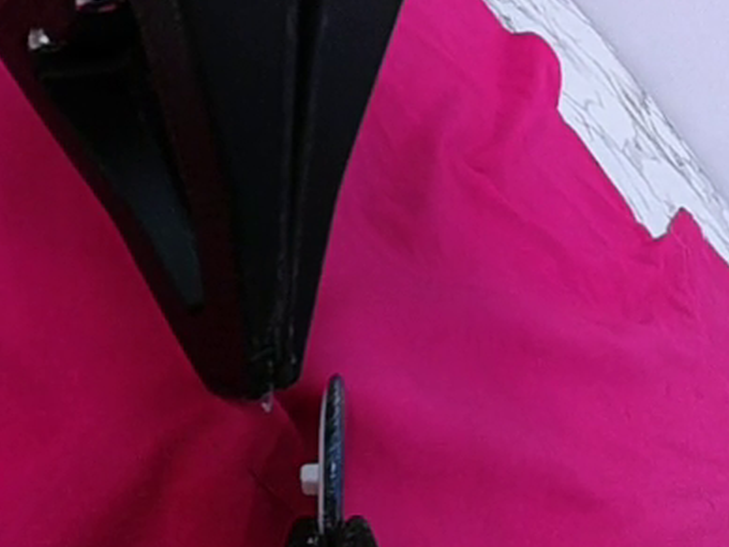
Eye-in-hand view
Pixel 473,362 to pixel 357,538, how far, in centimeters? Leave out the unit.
13.8
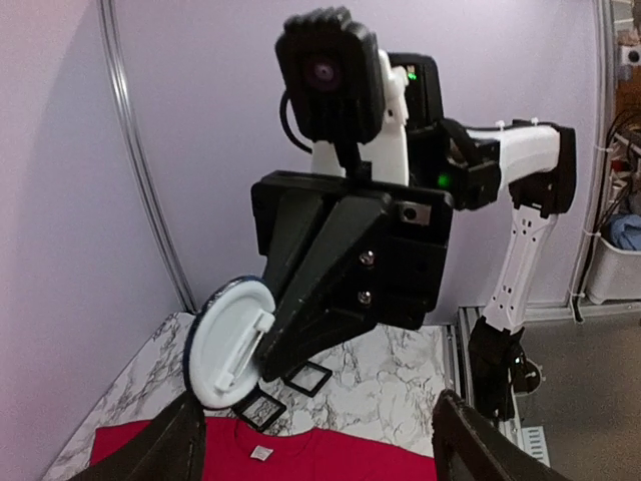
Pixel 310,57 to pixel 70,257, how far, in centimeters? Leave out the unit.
68.6
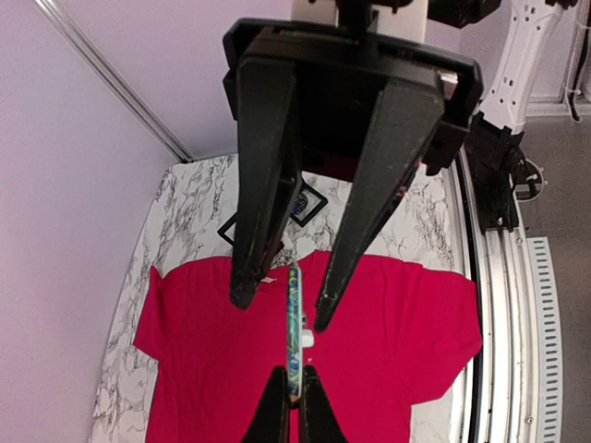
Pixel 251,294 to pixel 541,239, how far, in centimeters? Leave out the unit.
51.2
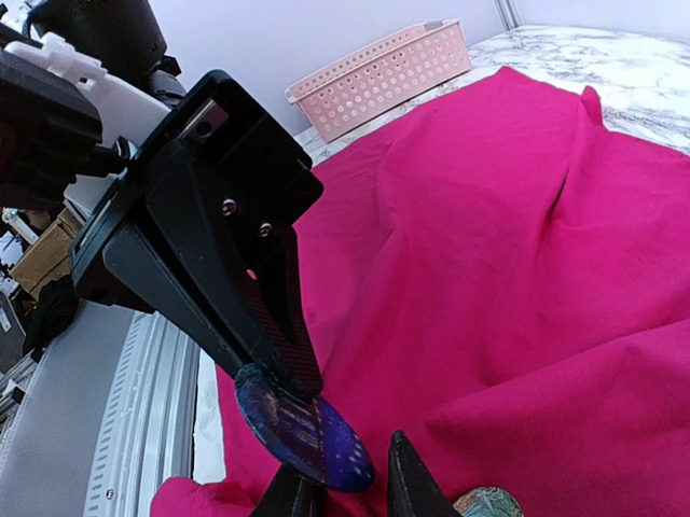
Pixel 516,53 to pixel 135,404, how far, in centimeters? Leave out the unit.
71.0
